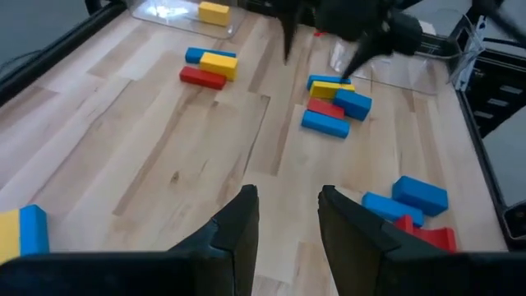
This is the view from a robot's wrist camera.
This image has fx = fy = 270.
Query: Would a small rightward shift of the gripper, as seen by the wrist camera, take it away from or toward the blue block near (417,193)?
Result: toward
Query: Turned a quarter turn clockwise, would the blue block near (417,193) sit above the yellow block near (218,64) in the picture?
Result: no
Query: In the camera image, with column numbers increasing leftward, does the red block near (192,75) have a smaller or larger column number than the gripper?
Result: larger
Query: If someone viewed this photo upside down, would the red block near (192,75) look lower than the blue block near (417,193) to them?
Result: yes
